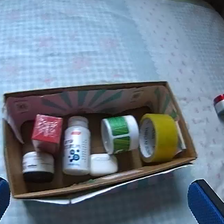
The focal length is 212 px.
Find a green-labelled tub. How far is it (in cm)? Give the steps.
Location: (120, 135)
Edge pixels: (117, 116), (123, 151)
Apparent size = sqrt((123 - 117)**2 + (151 - 116)**2) = 36 px
Physical size ~ 6.6 cm
Depth = focal length * physical size / apparent size = 212 * 6.6 / 36 = 38.9 cm
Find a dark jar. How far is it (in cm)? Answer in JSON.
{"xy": [37, 166], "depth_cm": 33.2}
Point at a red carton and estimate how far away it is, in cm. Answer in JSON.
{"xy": [47, 128], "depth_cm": 31.1}
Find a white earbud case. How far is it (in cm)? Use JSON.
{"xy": [103, 164], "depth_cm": 39.3}
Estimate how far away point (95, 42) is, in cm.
54.2
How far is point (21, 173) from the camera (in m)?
0.337
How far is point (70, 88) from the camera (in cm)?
36.0
